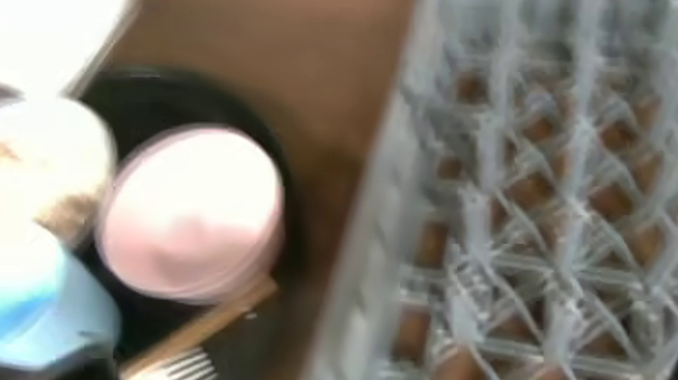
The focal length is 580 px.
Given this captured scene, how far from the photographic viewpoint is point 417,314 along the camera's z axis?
0.365 meters

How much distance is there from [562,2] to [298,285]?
0.961 ft

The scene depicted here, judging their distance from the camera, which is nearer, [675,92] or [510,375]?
[510,375]

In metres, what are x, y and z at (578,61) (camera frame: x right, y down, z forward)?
(0.185, -0.099, 0.429)

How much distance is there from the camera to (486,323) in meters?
0.346

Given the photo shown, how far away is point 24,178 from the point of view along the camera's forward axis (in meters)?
0.468

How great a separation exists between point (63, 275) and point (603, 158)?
342 mm

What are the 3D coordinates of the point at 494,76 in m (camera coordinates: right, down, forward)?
(0.122, -0.089, 0.442)

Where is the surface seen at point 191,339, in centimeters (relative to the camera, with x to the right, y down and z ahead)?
(-9.3, 9.5, 38.7)

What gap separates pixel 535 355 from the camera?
1.082ft

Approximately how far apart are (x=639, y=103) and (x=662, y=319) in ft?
0.545

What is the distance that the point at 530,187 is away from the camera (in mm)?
393

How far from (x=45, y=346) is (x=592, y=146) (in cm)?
36.3

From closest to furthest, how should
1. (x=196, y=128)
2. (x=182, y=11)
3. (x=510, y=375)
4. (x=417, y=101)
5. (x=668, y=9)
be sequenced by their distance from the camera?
(x=510, y=375), (x=417, y=101), (x=668, y=9), (x=196, y=128), (x=182, y=11)

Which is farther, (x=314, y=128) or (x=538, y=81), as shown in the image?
(x=314, y=128)

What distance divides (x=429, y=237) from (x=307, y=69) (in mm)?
199

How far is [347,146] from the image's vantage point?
454 millimetres

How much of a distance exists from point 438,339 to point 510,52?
0.233m

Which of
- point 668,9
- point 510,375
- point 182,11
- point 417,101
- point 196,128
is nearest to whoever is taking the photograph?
point 510,375

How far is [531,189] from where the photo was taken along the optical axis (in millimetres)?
392

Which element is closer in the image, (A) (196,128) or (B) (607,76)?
(B) (607,76)

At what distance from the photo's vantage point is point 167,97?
0.511 metres

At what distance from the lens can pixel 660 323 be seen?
324mm
